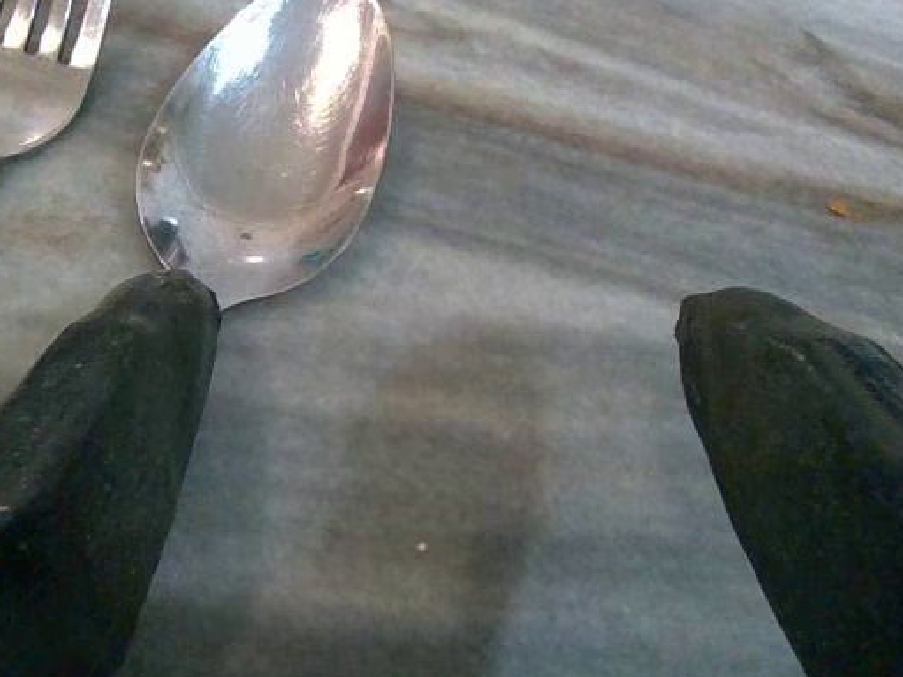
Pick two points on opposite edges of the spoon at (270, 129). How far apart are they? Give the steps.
Physical span ≈ 4.0 cm
Opposite edges: (187, 69), (370, 202)
Span in the image = sqrt((370 - 187)^2 + (202 - 69)^2) = 226 px
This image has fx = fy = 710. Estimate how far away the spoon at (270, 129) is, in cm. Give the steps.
Distance from the camera = focal length * physical span / span in the image = 710 * 4.0 / 226 = 12.6 cm
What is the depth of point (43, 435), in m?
0.06
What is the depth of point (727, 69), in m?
0.19
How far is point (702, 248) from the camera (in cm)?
15.0
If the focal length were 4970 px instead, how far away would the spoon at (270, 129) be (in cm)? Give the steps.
Distance from the camera = focal length * physical span / span in the image = 4970 * 4.0 / 226 = 88.0 cm
